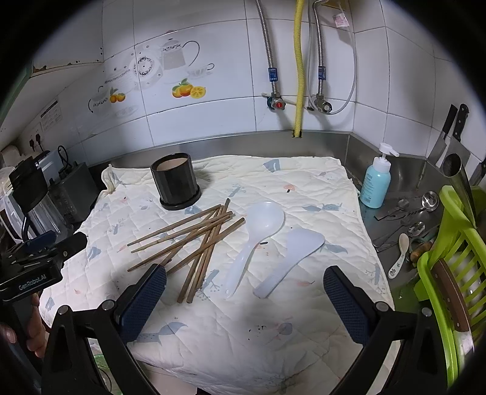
Before the grasp: does the black cylindrical holder fit within a 0.07 m grip aperture?
1: No
2: Yes
-> 1
For this photo, is the quilted cloth or the blue soap bottle closer to the camera?
1: the quilted cloth
2: the blue soap bottle
-> 2
What distance separates the black cylindrical holder from the camera?
1: 0.73 m
2: 0.39 m
-> 2
Is the white rice paddle farther from the camera than the white ladle-shaped spoon, or is it the other way around?
1: the white ladle-shaped spoon
2: the white rice paddle
-> 1
